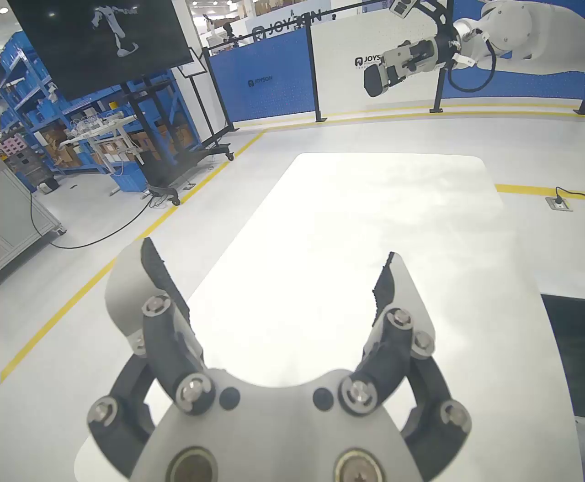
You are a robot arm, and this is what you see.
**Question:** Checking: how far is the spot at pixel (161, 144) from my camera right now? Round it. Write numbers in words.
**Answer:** two hundred thirty-six centimetres

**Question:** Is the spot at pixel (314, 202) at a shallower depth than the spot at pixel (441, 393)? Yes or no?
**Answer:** no

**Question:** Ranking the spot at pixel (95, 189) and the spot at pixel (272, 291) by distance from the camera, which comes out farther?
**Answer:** the spot at pixel (95, 189)

